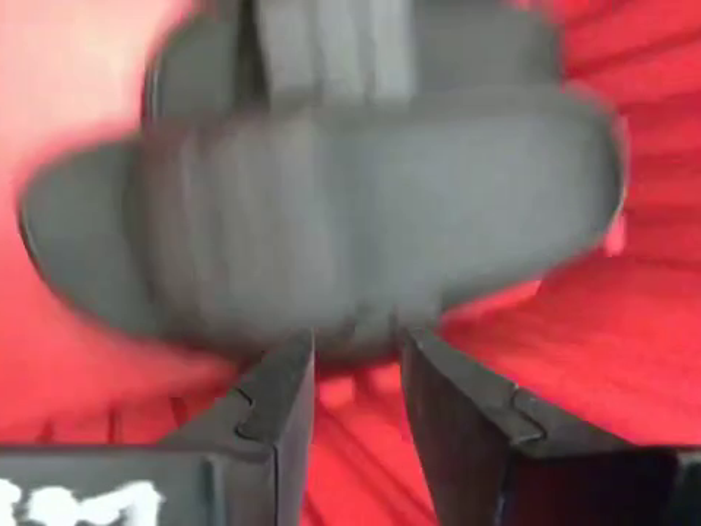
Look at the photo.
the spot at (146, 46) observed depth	24.3 centimeters
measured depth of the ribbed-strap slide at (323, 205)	19.6 centimeters
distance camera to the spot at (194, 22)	23.2 centimeters
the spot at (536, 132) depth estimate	22.5 centimeters
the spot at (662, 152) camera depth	29.8 centimeters
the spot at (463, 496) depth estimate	7.3 centimeters
